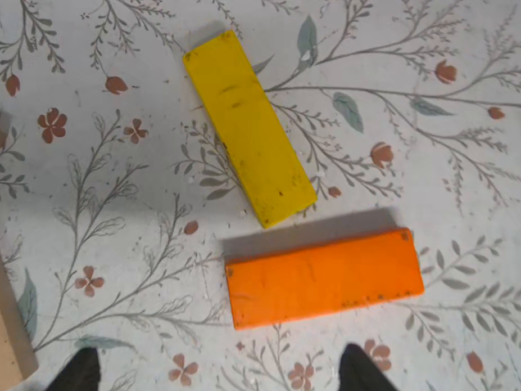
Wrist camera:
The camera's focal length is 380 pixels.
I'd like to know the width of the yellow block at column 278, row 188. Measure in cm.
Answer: 3 centimetres
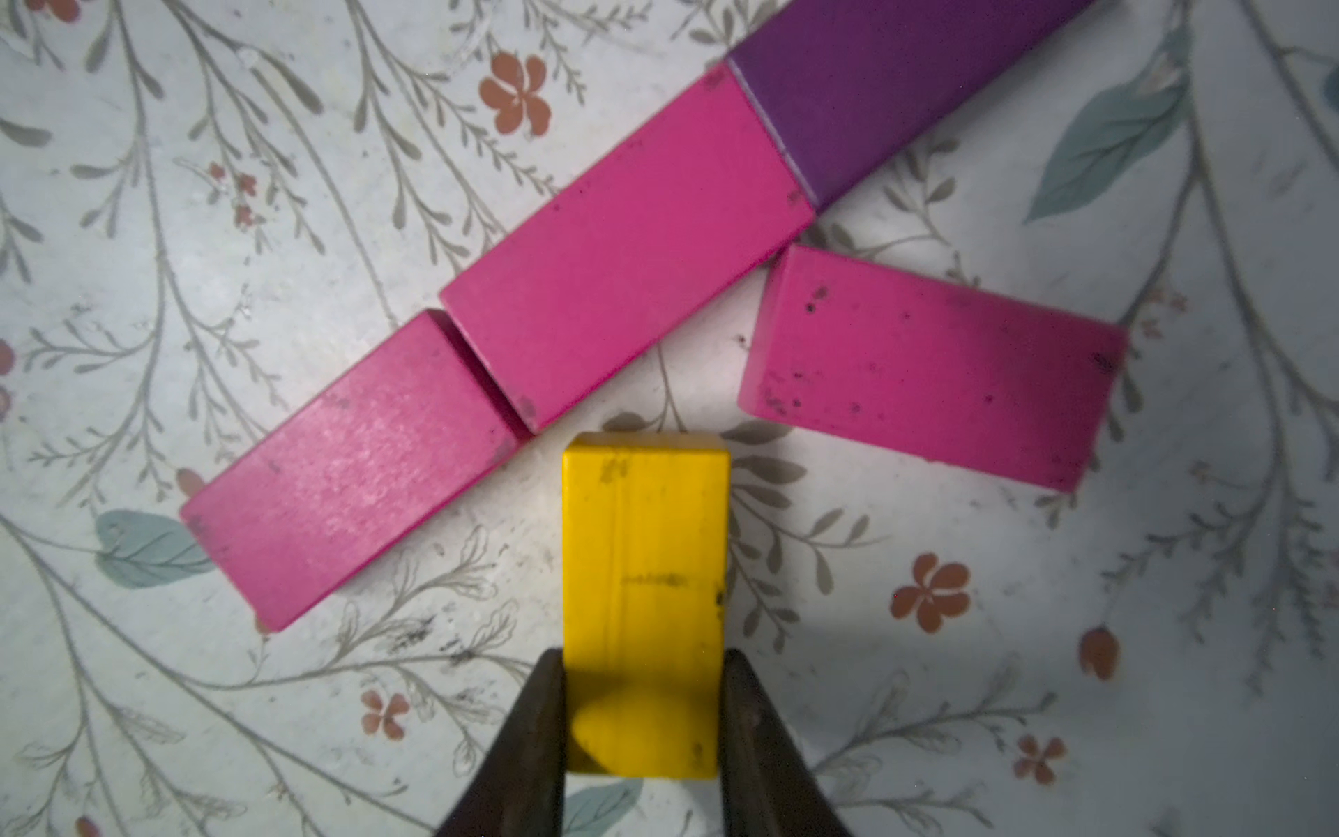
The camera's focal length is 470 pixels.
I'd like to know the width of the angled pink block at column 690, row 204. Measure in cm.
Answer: 3 centimetres
